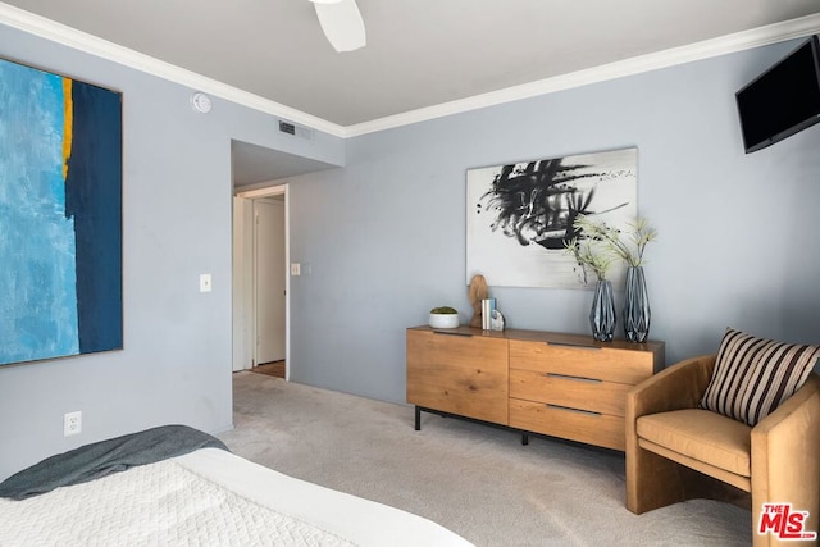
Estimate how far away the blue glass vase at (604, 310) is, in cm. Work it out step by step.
Endpoints: (603, 278), (603, 341)
Actual size: about 38.6 cm
Size in the image = 341 - 278 = 63 px
Focal length: about 460 px
Distance from the camera = focal length * actual size / size in the image = 460 * 38.6 / 63 = 281.8 cm
